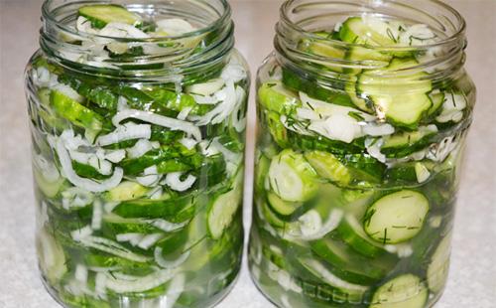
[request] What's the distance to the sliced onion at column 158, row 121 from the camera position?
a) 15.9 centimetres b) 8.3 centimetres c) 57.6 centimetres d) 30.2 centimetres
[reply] c
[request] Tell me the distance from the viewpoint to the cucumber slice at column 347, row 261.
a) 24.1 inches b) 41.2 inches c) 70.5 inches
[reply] a
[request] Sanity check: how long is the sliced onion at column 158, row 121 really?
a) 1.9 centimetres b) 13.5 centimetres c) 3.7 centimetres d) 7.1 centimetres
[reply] c
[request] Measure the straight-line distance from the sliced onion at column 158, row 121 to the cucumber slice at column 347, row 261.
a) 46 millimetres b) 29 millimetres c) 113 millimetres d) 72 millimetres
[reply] c
